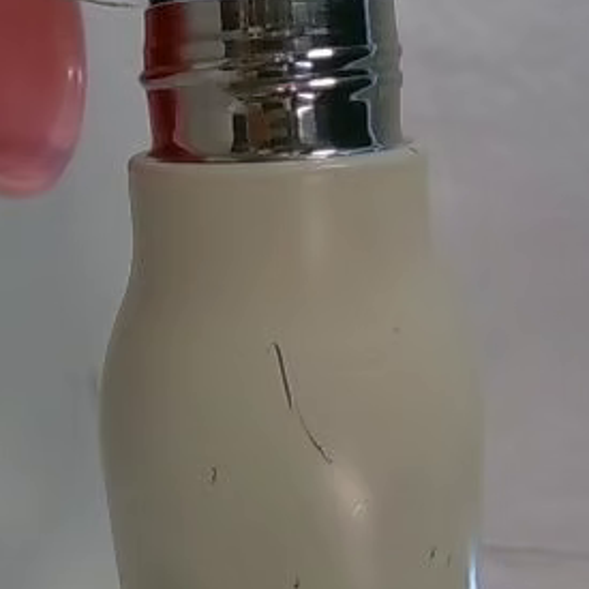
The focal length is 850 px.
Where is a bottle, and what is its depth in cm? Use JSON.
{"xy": [292, 420], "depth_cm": 12.4}
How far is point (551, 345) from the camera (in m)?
0.52
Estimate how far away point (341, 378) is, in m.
0.12
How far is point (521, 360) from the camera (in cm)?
52.3
